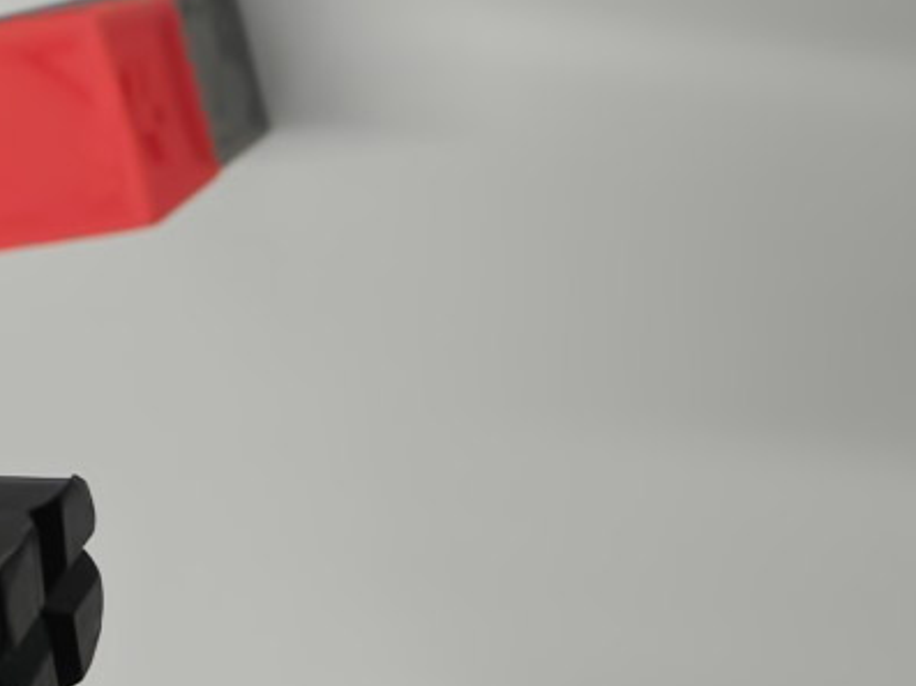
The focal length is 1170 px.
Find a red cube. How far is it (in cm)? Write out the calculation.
Location: (40, 130)
Edge pixels: (36, 15), (77, 235)
Apparent size = sqrt((77 - 36)**2 + (235 - 15)**2) = 224 px
Physical size ~ 5.4 cm
Depth = focal length * physical size / apparent size = 1170 * 5.4 / 224 = 28.2 cm
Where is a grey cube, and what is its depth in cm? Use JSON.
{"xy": [227, 68], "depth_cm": 36.5}
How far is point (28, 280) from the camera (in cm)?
41.0
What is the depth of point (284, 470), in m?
0.426
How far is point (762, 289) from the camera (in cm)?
40.4
